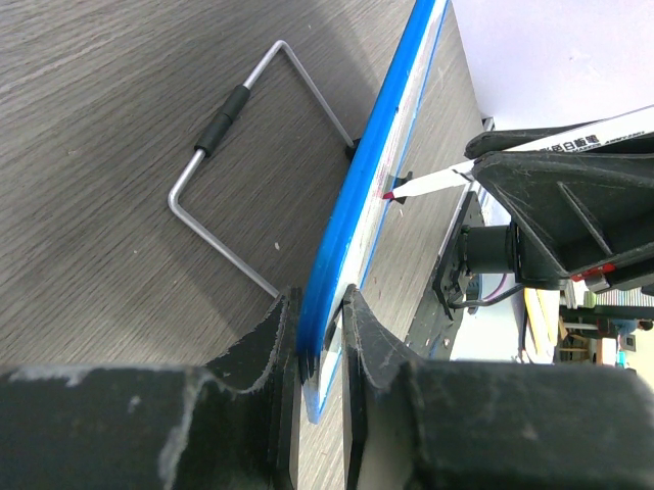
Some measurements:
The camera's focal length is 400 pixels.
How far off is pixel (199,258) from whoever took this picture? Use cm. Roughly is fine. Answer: About 22cm.
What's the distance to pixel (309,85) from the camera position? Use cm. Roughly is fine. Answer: About 29cm.
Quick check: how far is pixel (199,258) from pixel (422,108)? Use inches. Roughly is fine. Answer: About 14in.
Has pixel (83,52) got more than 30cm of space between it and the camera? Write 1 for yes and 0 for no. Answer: 0
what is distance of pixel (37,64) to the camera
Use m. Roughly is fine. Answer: About 0.16m.
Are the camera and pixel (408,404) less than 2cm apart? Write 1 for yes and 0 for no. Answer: 0
